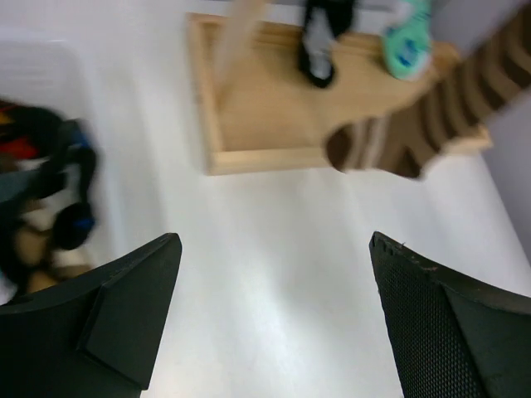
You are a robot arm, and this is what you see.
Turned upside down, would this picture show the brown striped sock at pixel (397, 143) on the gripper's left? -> yes
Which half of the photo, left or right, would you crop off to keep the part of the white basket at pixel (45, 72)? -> right
